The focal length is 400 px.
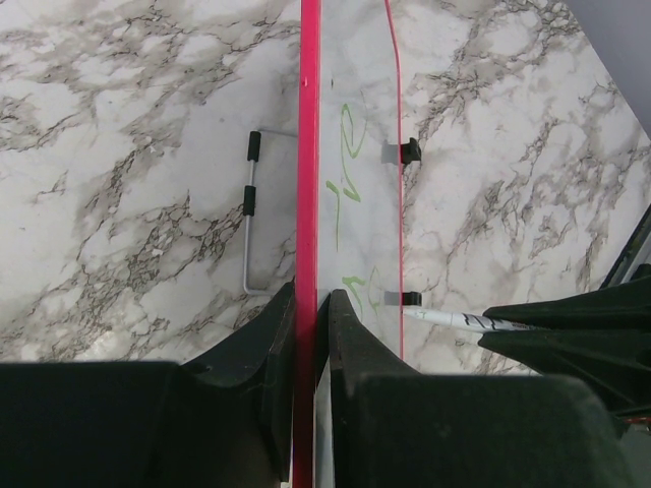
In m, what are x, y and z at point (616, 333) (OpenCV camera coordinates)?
(0.140, 0.041, 0.192)

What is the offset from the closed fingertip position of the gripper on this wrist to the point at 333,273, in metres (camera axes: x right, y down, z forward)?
(0.008, -0.010, -0.005)

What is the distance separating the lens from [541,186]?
50.8cm

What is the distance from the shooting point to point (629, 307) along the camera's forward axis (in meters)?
0.192

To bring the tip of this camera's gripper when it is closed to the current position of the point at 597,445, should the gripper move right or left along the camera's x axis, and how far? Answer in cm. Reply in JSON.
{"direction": "right", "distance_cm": 2.7}

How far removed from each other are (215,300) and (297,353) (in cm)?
24.0

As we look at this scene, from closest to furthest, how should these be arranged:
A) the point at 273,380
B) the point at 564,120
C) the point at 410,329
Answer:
the point at 273,380 < the point at 410,329 < the point at 564,120

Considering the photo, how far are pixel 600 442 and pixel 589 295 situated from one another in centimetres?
21.6

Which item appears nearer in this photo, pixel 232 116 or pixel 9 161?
pixel 9 161

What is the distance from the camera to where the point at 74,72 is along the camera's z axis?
0.314 m

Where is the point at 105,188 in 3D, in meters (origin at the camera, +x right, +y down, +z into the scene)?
(-0.177, -0.048, 0.314)

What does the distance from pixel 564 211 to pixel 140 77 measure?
512mm

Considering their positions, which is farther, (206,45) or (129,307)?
(206,45)

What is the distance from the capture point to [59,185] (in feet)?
0.990

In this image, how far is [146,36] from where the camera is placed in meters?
0.338

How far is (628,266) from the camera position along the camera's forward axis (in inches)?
22.07

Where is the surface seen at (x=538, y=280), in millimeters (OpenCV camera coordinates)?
(260, 39, 488)

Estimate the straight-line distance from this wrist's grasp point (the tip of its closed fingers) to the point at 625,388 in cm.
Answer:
17.5

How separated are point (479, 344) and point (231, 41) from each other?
1.096ft

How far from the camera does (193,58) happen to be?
35.1 centimetres

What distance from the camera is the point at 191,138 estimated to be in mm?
344

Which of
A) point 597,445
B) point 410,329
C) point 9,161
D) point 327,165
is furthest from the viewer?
point 410,329

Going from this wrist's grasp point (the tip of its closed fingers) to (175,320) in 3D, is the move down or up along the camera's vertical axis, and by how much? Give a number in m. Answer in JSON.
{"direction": "down", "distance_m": 0.040}

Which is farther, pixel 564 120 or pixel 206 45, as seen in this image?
pixel 564 120

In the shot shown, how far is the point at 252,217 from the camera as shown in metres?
0.358

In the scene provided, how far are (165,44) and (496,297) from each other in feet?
1.401

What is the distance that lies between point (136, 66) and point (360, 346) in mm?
343
